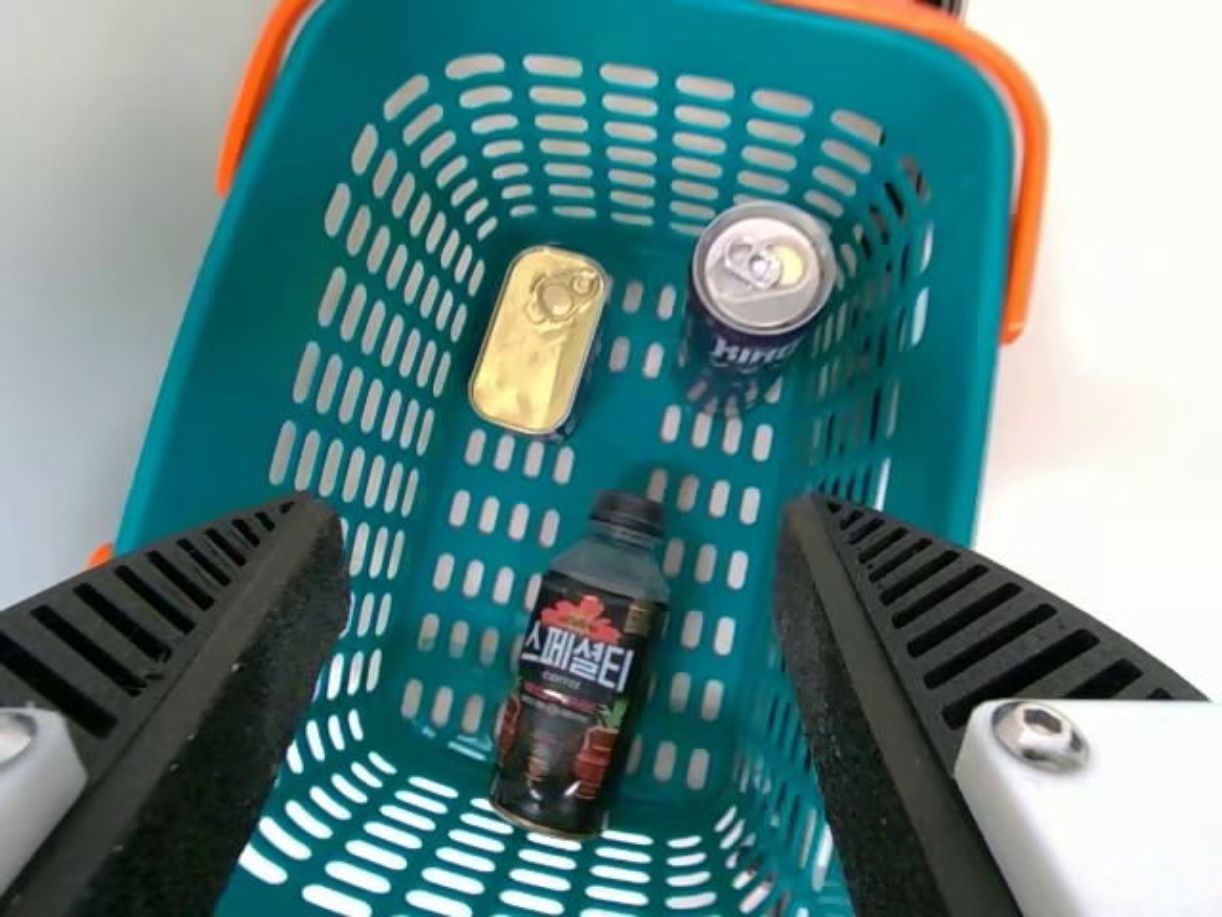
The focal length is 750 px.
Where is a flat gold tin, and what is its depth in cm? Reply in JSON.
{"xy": [541, 339], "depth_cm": 39.4}
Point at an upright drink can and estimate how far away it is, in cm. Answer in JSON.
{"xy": [760, 285], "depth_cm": 28.7}
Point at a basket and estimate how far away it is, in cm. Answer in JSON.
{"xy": [476, 29], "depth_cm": 30.8}
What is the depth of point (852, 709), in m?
0.081
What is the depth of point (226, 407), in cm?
26.0
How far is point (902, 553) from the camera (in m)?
0.101
